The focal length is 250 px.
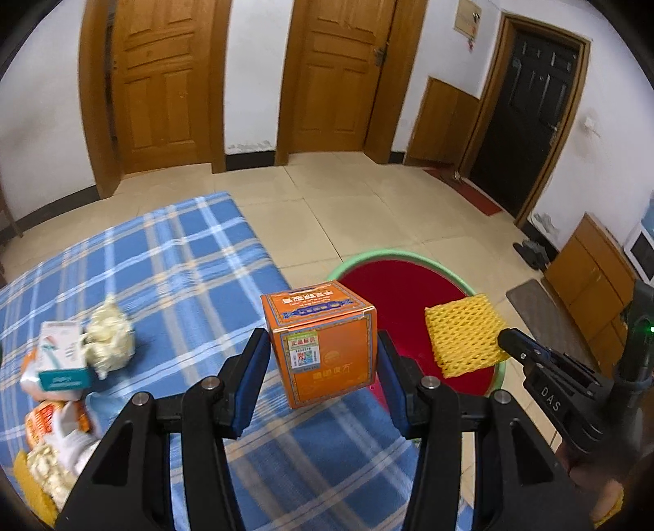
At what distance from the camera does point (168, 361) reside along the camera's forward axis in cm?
17.4

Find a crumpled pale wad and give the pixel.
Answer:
[108, 339]

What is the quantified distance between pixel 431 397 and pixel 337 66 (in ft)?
6.889

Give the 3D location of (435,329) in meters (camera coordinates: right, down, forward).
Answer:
(0.115, 0.060, 0.235)

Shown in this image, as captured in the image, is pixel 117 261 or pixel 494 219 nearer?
pixel 117 261

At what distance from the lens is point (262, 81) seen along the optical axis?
1.189 metres

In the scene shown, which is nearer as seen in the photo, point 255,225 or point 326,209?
point 255,225

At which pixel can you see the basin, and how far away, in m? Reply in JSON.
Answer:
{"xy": [393, 255], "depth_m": 0.338}

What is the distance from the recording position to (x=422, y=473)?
0.040 metres

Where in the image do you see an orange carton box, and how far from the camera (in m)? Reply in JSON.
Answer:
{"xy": [323, 341], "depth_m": 0.100}

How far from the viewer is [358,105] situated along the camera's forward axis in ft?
5.842

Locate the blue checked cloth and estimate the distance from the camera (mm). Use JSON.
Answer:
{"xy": [172, 262], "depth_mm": 249}

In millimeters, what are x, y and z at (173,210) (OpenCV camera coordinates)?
(-221, -88, 313)

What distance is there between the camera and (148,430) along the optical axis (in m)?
0.048

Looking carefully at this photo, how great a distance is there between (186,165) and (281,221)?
1054 mm

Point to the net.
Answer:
(464,337)

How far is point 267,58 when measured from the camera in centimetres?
108.2

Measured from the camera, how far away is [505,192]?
1922 millimetres

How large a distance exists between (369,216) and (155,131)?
1.648m

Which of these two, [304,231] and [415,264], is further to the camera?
[304,231]

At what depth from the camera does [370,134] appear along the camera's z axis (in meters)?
1.982

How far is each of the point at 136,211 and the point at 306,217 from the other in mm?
1045
